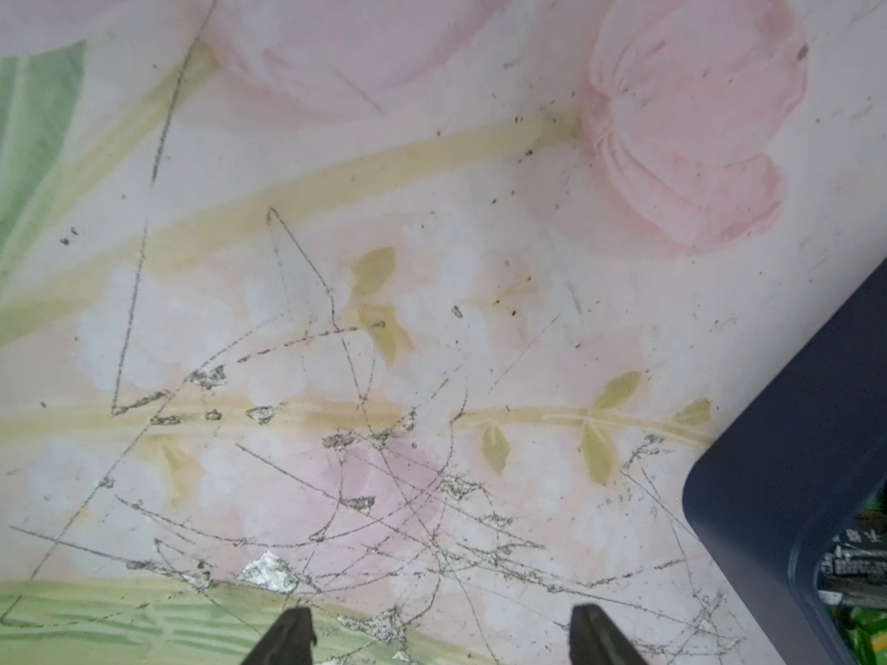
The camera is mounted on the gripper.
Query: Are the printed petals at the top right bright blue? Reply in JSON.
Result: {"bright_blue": false, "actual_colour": "pink"}
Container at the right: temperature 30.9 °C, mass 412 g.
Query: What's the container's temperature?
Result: The container's temperature is 30.9 °C.
Query: Is the box at pixel x=838, y=419 right of the gripper or left of it?
Result: right
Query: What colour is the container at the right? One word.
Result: Navy
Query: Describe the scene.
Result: A worn, scratched surface with a faded floral print fills most of the view. A dark container with some packaged items inside is partly visible at the right. Two dark gripper tips show at the bottom edge.
